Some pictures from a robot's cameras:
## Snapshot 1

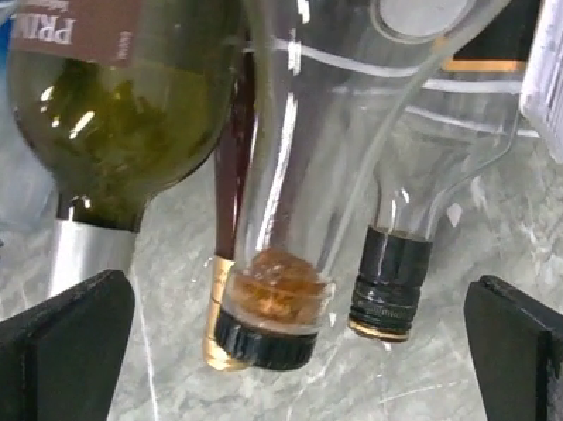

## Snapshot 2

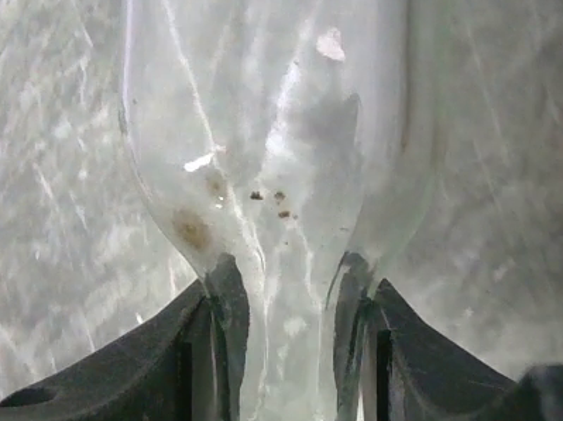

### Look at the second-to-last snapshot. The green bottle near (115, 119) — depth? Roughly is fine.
about 192 mm

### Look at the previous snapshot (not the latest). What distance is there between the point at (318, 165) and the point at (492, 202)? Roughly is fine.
about 162 mm

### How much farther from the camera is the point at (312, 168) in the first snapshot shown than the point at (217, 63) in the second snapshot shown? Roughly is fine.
37 mm

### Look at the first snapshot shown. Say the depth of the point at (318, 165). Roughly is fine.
about 159 mm

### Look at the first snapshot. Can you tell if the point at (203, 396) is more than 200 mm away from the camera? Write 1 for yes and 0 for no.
1

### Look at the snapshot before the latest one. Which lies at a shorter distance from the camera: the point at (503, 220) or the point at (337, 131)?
the point at (337, 131)

